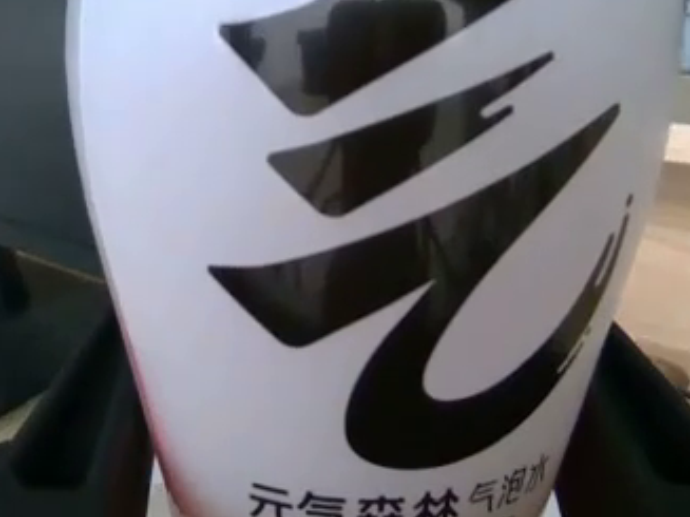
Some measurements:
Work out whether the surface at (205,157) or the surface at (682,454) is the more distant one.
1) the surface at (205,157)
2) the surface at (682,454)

2

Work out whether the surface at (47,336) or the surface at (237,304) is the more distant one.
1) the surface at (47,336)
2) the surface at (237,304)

1

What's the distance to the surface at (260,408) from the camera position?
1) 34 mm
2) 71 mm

2

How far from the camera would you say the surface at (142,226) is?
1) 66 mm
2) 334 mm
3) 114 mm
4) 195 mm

1

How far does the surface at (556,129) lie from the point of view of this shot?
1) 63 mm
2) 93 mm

1

